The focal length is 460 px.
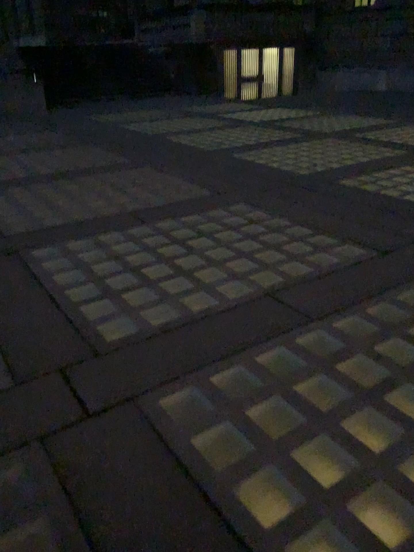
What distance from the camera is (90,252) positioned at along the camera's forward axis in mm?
3582

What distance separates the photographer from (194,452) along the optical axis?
1747 millimetres

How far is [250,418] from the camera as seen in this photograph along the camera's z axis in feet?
6.25

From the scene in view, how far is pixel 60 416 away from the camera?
193 cm

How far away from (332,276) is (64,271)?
73.5 inches

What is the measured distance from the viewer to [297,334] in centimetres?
248

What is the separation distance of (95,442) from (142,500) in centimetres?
34

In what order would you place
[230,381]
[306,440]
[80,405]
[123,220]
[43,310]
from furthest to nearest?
1. [123,220]
2. [43,310]
3. [230,381]
4. [80,405]
5. [306,440]

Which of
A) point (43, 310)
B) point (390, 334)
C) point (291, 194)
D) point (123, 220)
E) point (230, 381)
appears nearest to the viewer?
point (230, 381)

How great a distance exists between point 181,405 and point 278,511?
63cm

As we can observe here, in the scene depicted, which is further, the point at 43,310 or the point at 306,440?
the point at 43,310

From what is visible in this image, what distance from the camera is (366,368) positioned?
85.9 inches

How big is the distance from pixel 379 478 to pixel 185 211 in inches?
128

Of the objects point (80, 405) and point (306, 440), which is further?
point (80, 405)

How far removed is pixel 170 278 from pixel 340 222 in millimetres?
1818

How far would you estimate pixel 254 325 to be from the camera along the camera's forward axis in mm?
2576

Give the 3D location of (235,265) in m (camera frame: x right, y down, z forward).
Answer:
(0.21, -0.03, 3.34)

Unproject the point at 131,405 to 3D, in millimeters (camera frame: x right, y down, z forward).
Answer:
(-322, 585, 1983)

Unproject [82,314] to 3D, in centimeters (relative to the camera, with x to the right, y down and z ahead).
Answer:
(-73, 26, 271)

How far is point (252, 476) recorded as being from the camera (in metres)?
1.63

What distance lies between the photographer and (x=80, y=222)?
423cm

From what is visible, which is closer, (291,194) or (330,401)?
(330,401)

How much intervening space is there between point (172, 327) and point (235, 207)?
2251 mm
